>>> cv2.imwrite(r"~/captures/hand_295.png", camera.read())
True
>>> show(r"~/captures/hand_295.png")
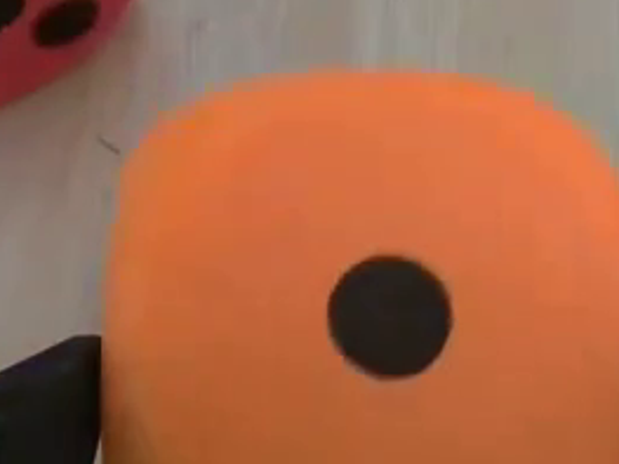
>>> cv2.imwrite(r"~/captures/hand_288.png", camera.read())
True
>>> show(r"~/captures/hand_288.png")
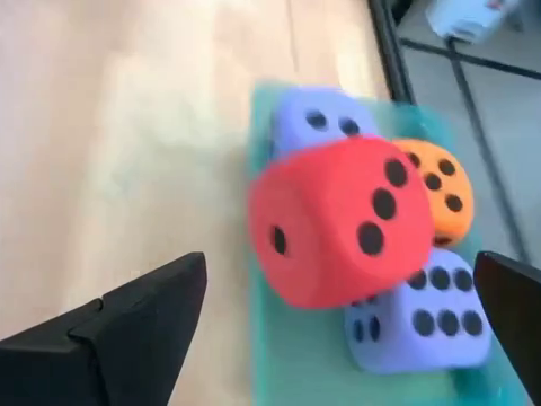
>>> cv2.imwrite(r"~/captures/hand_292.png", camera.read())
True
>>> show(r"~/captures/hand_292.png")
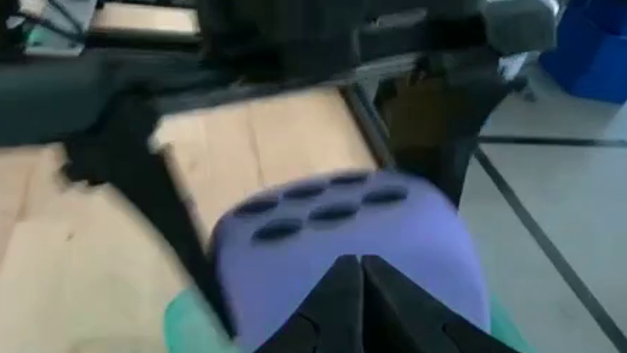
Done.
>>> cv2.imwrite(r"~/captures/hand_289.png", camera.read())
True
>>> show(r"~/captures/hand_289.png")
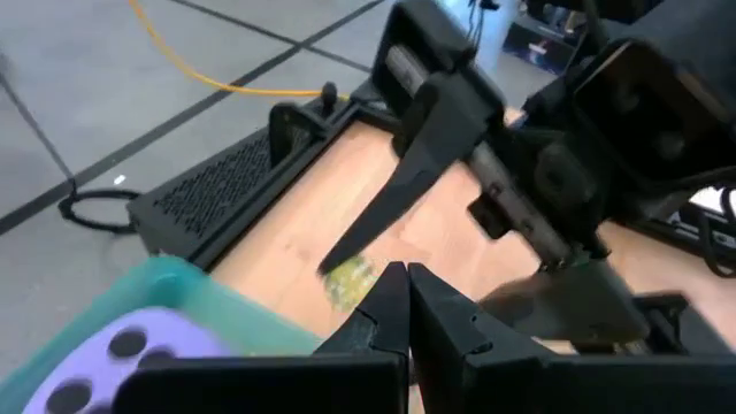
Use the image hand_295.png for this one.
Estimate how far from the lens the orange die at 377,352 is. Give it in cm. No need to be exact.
10 cm
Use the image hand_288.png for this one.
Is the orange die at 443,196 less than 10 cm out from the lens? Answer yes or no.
no
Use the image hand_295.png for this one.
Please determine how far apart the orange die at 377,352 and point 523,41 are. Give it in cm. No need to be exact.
14 cm
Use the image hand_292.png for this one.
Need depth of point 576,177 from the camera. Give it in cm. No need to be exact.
221 cm
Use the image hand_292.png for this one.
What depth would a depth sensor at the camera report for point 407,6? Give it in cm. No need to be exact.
10 cm
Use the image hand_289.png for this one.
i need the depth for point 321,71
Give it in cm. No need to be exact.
213 cm
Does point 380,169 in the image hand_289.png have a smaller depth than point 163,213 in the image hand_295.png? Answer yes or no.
no
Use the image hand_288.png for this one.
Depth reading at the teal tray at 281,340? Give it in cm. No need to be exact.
27 cm
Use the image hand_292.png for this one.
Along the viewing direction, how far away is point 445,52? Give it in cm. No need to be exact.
17 cm
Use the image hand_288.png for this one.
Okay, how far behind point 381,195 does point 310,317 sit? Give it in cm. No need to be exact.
11 cm
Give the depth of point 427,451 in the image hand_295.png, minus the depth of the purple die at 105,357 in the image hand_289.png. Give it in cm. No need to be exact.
-6 cm
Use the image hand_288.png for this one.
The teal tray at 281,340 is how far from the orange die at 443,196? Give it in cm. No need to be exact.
16 cm
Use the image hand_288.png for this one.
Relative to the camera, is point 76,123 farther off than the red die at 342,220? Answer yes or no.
yes
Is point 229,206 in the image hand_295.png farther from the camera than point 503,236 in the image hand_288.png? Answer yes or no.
no
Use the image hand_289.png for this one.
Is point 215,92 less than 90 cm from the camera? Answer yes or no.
no
